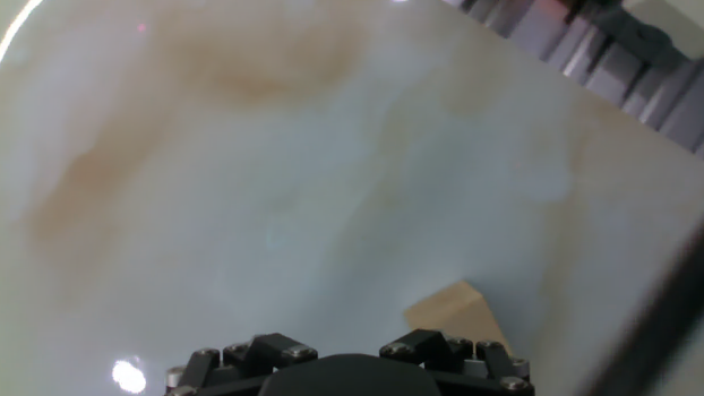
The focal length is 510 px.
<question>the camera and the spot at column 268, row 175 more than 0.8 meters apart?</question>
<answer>no</answer>
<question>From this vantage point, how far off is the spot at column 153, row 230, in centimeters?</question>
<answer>41.9 centimeters</answer>
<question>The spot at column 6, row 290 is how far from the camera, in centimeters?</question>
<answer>41.5 centimeters</answer>
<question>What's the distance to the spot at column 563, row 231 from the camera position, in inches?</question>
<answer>17.2 inches</answer>
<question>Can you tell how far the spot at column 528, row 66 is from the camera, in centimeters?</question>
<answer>42.6 centimeters</answer>
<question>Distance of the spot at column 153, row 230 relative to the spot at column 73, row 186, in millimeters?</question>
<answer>71 millimeters</answer>
